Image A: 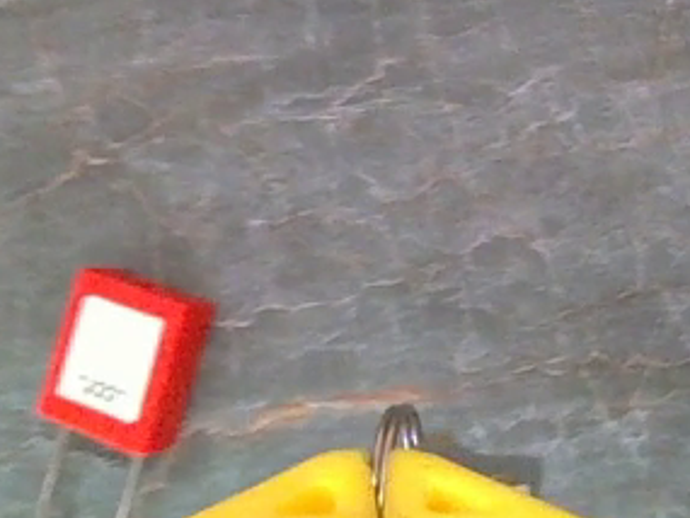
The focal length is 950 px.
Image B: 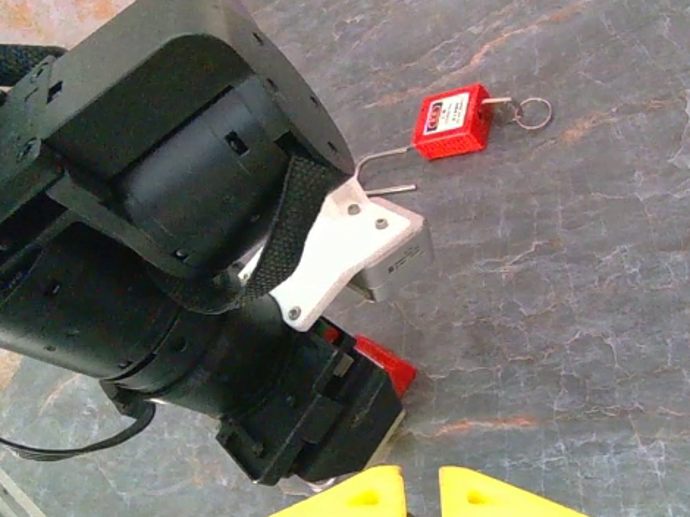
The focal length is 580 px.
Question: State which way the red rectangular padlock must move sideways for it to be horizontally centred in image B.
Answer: left

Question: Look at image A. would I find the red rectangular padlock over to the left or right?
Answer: left

